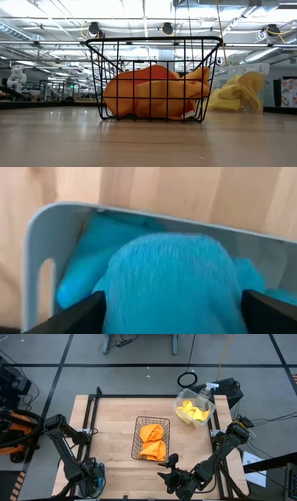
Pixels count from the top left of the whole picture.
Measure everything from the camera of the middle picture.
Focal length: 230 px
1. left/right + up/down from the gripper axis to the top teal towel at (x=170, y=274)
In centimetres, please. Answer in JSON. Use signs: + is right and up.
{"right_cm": -0.2, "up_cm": 1.7}
